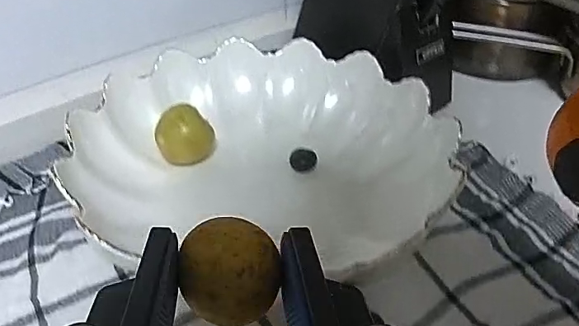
<question>A shout from the camera bounces off each object. Which of the green fruit seen at (185, 134) or the greenish-brown fruit seen at (229, 272) sends its echo back slower?</question>
<answer>the green fruit</answer>
<question>Reading the picture downward from its upper edge, which comes last, the green fruit seen at (185, 134) or the greenish-brown fruit seen at (229, 272)?</question>
<answer>the greenish-brown fruit</answer>
<question>Turn the image upside down: which of the green fruit seen at (185, 134) or the greenish-brown fruit seen at (229, 272) would now appear lower?</question>
<answer>the green fruit</answer>
